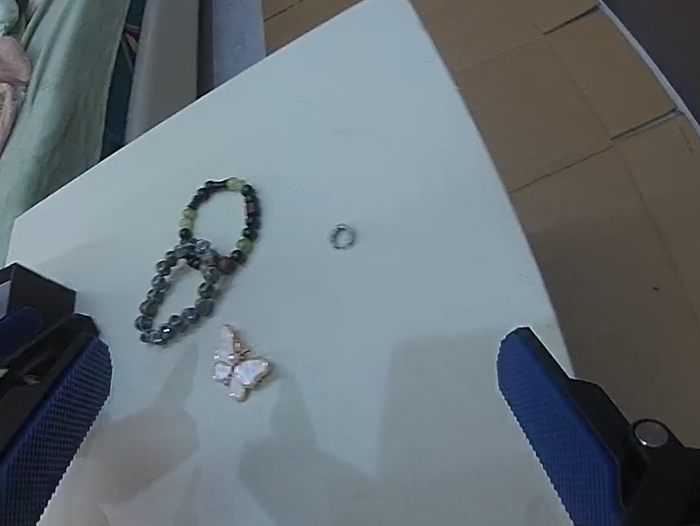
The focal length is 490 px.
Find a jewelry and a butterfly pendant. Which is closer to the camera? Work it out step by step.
Jewelry: at (198, 252), depth ≈ 29.0 cm
Butterfly pendant: at (243, 371), depth ≈ 23.7 cm
Comparison: 23.7 < 29.0
Closer to the camera: butterfly pendant
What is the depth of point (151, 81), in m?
0.870
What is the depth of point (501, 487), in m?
0.153
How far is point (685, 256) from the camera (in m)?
0.489
